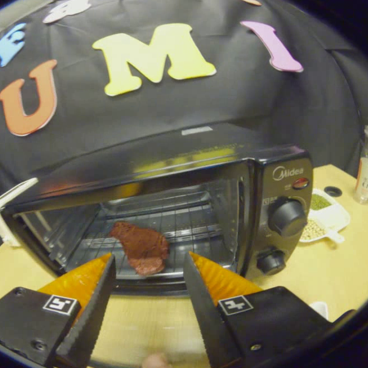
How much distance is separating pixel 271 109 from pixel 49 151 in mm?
777

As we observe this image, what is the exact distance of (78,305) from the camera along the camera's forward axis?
0.055 m

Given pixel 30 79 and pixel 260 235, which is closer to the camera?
pixel 260 235

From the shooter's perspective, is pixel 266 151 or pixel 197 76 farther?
pixel 197 76

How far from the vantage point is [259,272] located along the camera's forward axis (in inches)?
6.85

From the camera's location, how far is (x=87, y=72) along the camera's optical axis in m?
0.414

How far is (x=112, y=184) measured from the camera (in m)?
0.125

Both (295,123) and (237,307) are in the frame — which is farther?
(295,123)

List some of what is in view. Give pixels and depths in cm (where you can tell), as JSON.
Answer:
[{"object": "small bottle", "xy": [367, 175]}, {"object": "food", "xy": [140, 245], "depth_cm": 21.9}, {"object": "knobs", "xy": [287, 217], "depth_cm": 12.6}, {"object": "wooden table", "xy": [349, 260]}, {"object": "wire rack", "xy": [192, 222]}, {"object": "toaster oven", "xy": [169, 204], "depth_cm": 35.8}]

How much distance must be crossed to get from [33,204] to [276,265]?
0.861 ft

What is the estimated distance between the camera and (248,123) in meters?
0.512

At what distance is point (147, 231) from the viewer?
24.5 cm

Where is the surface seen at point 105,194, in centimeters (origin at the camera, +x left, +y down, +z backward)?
(5.9, 0.9, -12.6)

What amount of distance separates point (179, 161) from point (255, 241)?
10.7 centimetres

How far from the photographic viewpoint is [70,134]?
1.576ft

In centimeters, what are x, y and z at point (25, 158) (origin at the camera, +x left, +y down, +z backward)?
(59.7, -11.8, -47.9)

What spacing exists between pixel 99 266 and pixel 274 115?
0.635 m

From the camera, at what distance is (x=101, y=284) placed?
8.7 centimetres
